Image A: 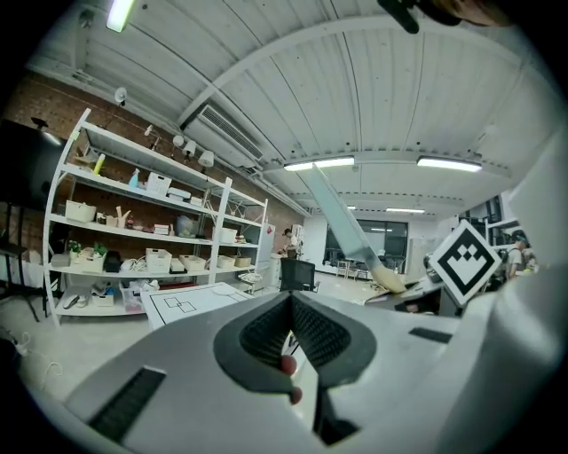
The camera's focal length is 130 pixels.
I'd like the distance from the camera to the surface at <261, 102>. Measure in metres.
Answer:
About 1.43 m
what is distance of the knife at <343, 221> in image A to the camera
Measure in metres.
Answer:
About 0.18 m
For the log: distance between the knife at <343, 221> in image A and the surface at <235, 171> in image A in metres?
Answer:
About 3.05 m
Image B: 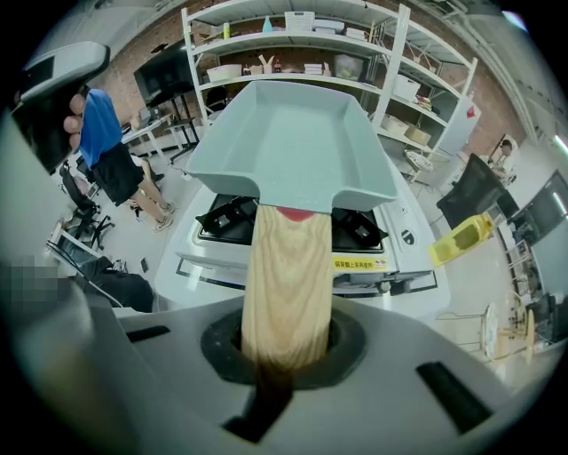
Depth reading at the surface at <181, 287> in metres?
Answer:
About 0.18 m
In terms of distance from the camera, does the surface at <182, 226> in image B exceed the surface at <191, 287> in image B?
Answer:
Yes
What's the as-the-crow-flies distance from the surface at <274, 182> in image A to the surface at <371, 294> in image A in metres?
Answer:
About 4.41 m
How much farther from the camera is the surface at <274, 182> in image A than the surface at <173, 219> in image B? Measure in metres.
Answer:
2.72 m
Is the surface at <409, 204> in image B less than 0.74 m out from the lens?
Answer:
Yes
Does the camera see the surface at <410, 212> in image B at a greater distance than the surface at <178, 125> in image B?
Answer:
No
